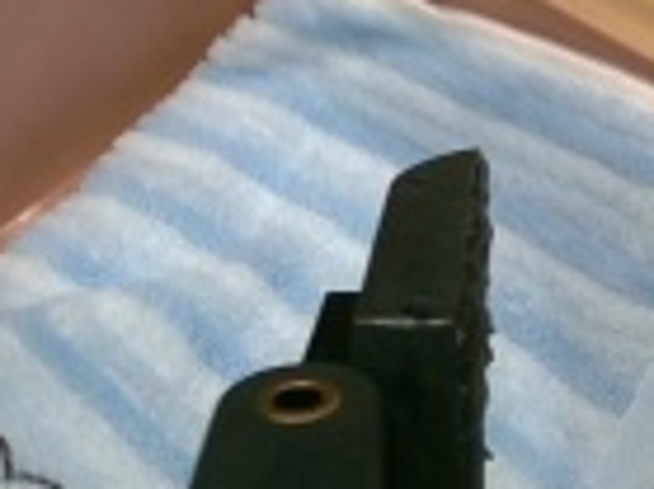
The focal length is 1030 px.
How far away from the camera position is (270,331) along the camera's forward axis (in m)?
0.188

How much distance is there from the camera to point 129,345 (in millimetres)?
186

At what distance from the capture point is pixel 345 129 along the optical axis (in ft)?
0.681

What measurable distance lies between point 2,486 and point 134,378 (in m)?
0.025

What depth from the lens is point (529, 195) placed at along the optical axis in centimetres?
18.4

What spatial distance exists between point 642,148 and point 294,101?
0.248 ft

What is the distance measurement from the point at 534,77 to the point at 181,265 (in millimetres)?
75

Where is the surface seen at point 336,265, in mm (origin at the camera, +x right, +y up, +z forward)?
(2, -4, 193)

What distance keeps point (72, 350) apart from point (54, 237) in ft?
0.106

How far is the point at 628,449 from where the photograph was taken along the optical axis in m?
0.160

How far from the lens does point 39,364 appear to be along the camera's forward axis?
7.36 inches

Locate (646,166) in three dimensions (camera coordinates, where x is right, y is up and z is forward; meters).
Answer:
(0.056, 0.013, 0.171)

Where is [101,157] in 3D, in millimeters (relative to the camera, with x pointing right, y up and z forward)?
(-46, 19, 227)

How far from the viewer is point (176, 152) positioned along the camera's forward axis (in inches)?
8.55

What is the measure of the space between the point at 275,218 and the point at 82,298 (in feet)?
0.122

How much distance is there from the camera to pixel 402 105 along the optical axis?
20.2 cm

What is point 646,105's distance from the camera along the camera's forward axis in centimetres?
17.3
